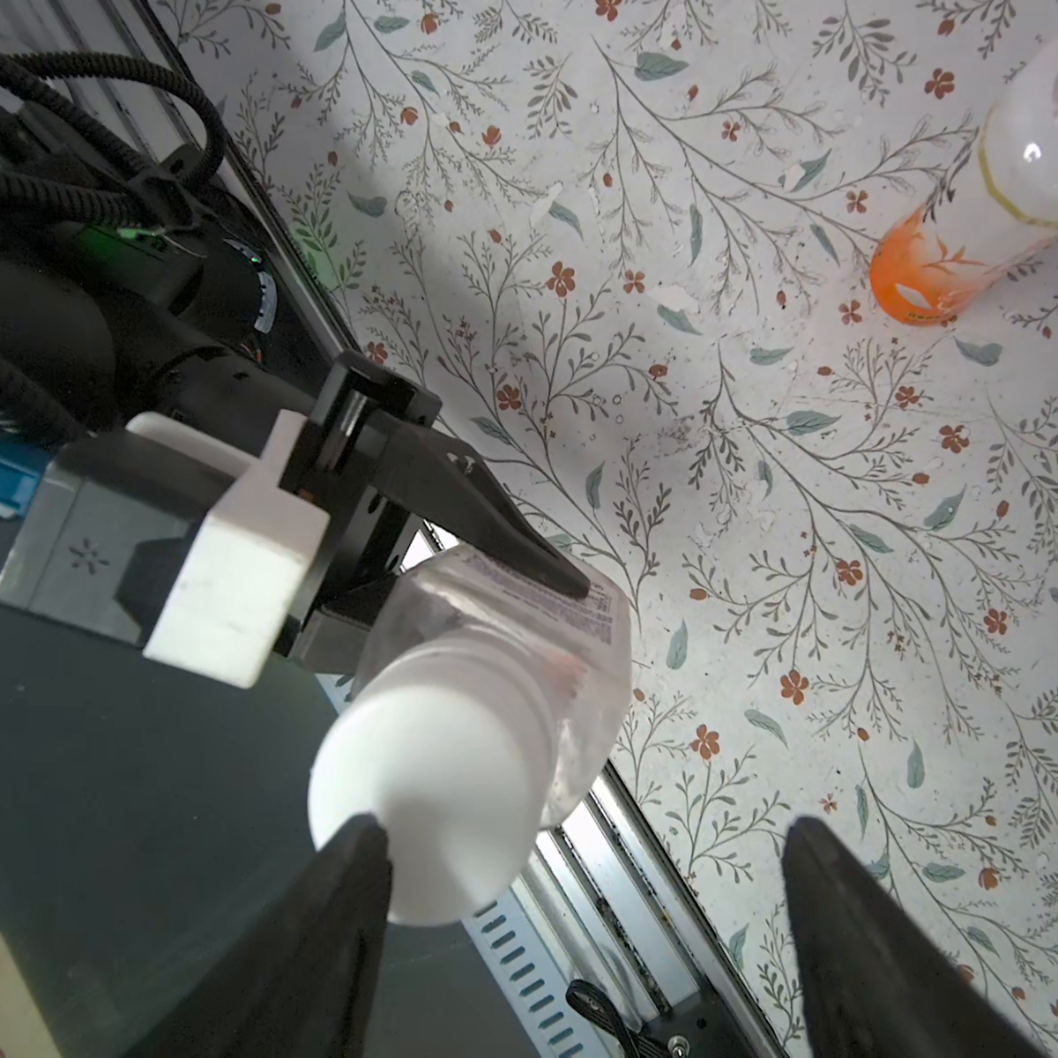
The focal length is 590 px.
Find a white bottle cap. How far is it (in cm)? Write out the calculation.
Position in the image: (437, 747)
Endpoints: (358, 694), (525, 861)
Size in the image = sqrt((525 - 358)^2 + (861 - 694)^2) = 236 px
Physical size: about 3.7 cm
Depth = focal length * physical size / size in the image = 590 * 3.7 / 236 = 9.2 cm
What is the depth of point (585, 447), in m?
0.38
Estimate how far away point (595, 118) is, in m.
0.37
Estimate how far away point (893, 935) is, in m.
0.07
